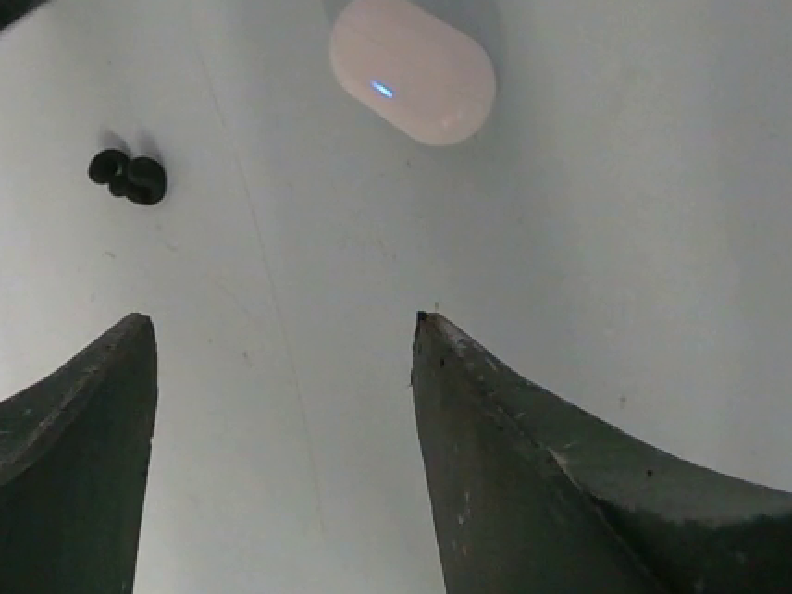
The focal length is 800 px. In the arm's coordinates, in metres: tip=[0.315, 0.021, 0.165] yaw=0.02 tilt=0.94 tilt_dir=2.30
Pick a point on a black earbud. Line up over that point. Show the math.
Black earbud: pixel (132, 176)
Going straight down, the gripper lands at: (596, 209)
Error right in the picture ≈ -0.226 m
Error up in the picture ≈ -0.011 m (measured in the arm's xy plane; from this camera angle, the point appears above the landing spot)
Picture right, in the arm's axes = (cos(yaw), sin(yaw)) = (cos(0.02), sin(0.02)) = (1.000, 0.020)
Picture up, in the arm's axes = (-sin(yaw), cos(yaw)) = (-0.020, 1.000)
Move = error right × picture right + error up × picture up = -0.226 × (1.000, 0.020) + (-0.011) × (-0.020, 1.000) = (-0.226, -0.016) m
Target = tip + move = (0.315, 0.021) + (-0.226, -0.016) = (0.089, 0.005) m
Distance to move = √((-0.226)² + (-0.016)²) = 0.227 m
Already lined up (within 0.02 m)? 0.227 ≥ 0.02, so no
